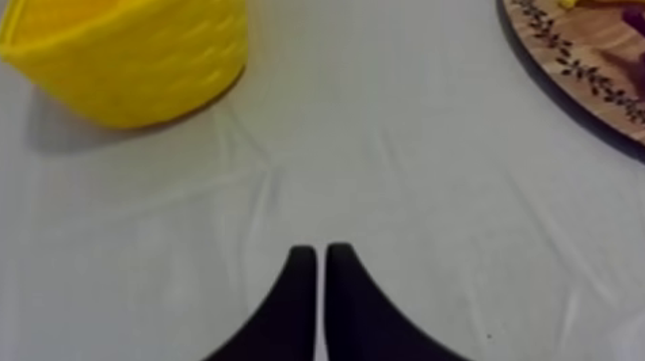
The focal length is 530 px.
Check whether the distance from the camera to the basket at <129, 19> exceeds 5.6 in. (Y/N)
Y
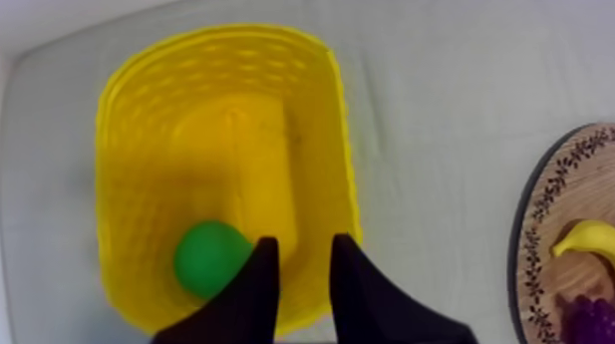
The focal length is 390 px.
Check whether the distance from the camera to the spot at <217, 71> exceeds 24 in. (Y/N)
N
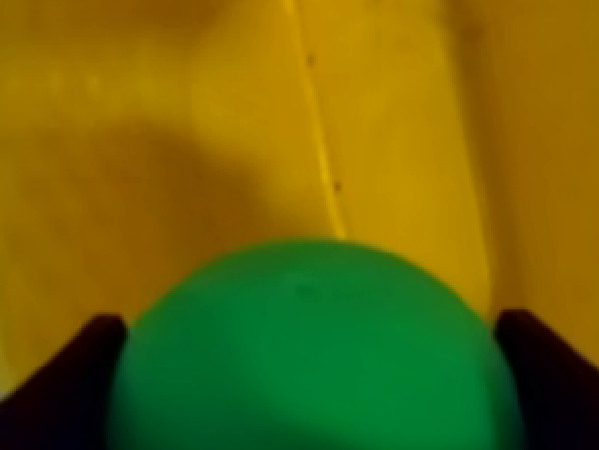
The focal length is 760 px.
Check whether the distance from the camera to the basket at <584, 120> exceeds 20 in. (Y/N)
N
